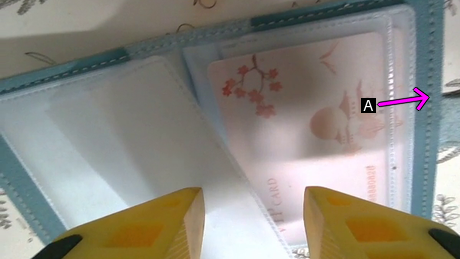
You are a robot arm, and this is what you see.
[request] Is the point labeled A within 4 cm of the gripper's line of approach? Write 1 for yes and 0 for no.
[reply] 0
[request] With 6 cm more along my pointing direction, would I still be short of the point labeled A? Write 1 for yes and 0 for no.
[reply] 0
